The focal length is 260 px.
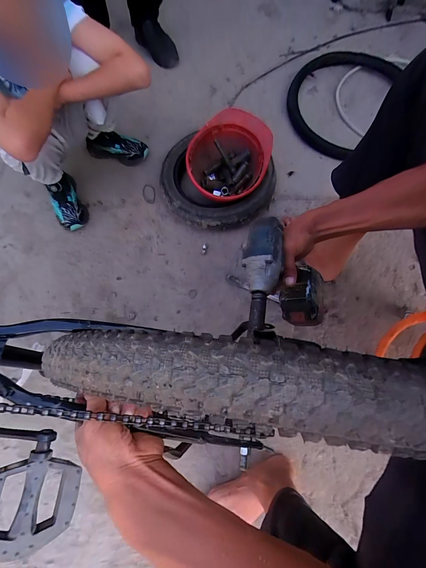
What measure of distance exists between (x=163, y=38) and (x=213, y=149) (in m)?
0.606

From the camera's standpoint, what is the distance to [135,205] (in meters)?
0.869

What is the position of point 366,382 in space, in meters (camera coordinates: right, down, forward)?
(0.078, 0.050, 0.133)

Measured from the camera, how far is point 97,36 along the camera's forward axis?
20.52 inches

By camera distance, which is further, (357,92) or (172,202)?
(357,92)

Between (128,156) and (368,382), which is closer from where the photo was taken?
(368,382)

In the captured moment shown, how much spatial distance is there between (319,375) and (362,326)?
0.684 metres

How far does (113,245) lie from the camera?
2.764 feet

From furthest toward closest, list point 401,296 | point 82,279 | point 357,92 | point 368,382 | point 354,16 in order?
point 354,16
point 357,92
point 82,279
point 401,296
point 368,382

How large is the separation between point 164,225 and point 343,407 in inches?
31.19

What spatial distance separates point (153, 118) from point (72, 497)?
1105mm

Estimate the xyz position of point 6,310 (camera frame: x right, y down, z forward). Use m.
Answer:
(-0.601, 0.077, 0.767)

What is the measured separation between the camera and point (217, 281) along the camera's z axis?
2.567ft

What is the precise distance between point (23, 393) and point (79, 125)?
789mm

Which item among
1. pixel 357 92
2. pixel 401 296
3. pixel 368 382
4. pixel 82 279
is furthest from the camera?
pixel 357 92

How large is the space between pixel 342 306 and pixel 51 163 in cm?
82.7

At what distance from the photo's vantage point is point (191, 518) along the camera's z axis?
231mm

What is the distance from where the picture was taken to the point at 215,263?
0.806 metres

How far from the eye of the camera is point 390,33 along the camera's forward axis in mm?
1028

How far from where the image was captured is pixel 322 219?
451mm

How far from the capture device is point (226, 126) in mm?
762

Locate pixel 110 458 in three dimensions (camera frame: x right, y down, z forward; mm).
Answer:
(-102, 174, 261)

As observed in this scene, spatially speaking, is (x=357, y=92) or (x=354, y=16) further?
(x=354, y=16)
